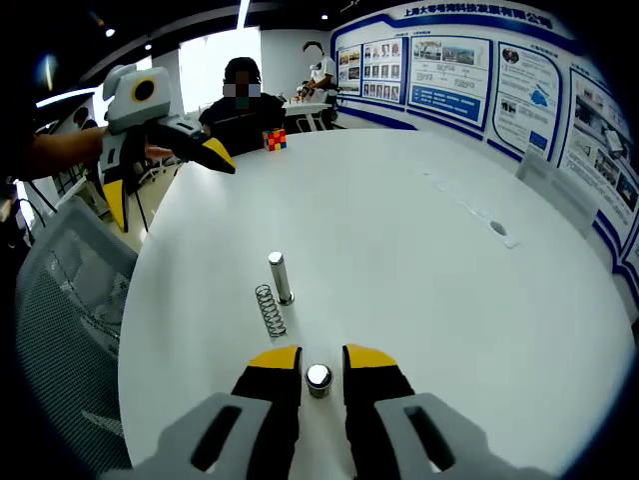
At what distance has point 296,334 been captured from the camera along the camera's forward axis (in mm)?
171

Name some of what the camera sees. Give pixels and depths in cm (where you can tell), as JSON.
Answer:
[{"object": "small multicoloured cube", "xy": [275, 138], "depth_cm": 53.1}, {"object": "grey mesh chair", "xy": [60, 300]}]

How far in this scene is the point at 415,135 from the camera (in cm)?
77.6

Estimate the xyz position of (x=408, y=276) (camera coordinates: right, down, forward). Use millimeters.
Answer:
(94, 32, 217)

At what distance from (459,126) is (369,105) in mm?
1775

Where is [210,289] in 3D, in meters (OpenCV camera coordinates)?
(-0.123, 0.046, 0.204)

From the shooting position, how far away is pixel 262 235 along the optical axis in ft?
0.885

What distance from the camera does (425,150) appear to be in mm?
594

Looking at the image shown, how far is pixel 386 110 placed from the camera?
257.7 cm

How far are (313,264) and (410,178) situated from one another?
0.313 metres

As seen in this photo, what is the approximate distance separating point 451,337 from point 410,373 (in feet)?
0.185

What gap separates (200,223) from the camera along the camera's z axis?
29.4 cm

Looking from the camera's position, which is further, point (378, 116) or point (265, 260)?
point (378, 116)

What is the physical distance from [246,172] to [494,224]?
53.0 centimetres

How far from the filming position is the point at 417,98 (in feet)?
6.423

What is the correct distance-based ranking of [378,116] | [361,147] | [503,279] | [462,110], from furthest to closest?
[378,116]
[462,110]
[361,147]
[503,279]

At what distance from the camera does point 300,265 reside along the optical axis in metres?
0.231

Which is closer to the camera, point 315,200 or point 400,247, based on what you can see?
point 400,247
